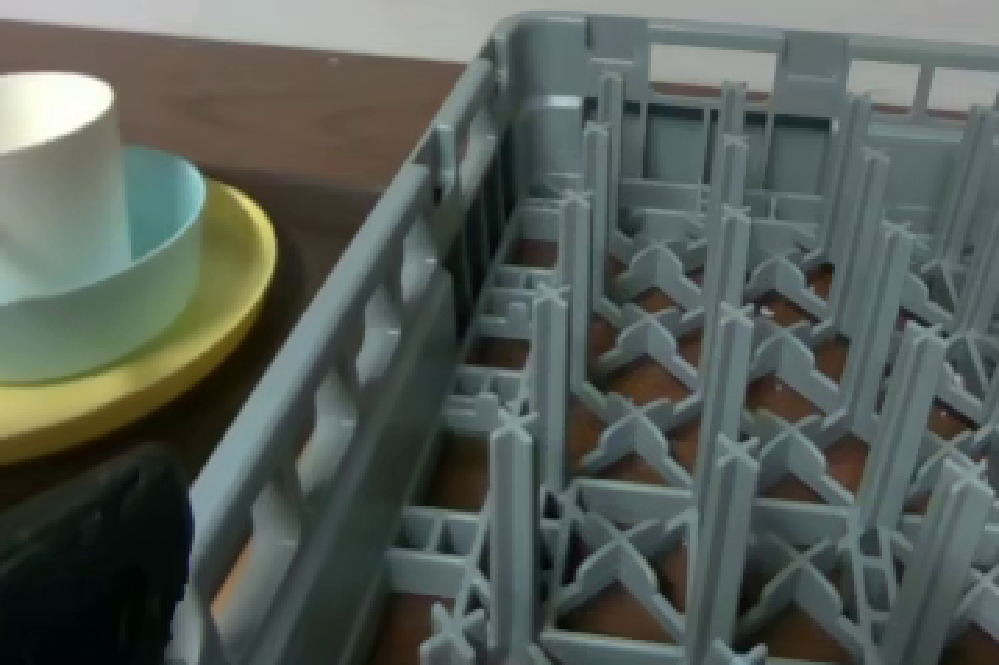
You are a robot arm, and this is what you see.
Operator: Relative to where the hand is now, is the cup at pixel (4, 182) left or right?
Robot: left
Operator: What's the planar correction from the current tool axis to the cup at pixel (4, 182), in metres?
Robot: left: 0.212, down: 0.049
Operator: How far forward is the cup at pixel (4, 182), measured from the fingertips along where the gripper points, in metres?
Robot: 0.207
